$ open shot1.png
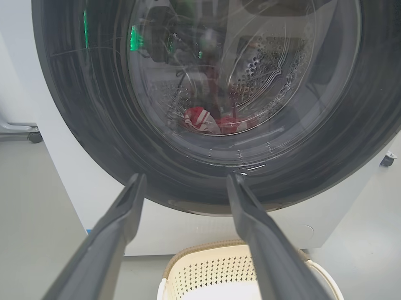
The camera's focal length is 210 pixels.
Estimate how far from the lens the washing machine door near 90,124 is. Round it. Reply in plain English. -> Roughly 25 cm.
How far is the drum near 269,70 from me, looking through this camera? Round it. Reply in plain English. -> It's 33 cm away.
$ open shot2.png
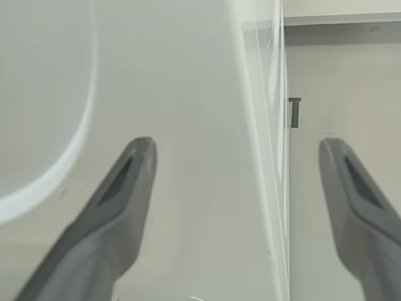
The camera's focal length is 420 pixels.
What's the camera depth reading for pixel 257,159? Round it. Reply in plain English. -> 24 cm, roughly.
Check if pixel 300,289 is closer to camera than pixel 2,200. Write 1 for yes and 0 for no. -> 0
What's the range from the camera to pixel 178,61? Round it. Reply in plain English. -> 19 cm or so.
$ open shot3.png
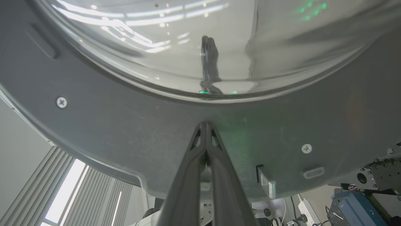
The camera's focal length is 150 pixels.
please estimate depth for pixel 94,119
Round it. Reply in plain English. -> Pixel 94,119 sits about 11 cm away.
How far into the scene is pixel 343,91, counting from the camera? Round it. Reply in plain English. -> Looks like 11 cm.
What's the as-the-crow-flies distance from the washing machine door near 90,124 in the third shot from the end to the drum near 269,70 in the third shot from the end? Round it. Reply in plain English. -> I'd say 28 cm.
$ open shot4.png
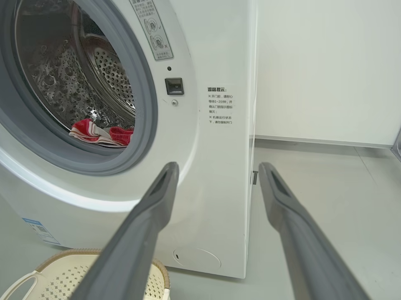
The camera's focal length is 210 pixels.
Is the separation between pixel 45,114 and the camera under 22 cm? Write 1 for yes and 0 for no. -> 0
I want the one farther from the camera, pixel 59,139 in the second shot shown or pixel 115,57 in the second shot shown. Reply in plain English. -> Pixel 59,139 in the second shot shown is further.
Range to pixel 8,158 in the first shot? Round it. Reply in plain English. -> Somewhere near 77 cm.
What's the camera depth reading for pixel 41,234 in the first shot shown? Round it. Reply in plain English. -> 53 cm.
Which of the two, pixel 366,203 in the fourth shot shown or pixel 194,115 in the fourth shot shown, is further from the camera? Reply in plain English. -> I think pixel 366,203 in the fourth shot shown.
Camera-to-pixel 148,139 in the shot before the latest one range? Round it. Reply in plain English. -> About 11 cm.
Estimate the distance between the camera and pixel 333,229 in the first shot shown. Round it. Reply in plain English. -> The camera is 48 cm from pixel 333,229 in the first shot shown.
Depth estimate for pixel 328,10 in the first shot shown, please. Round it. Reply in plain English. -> About 25 cm from the camera.
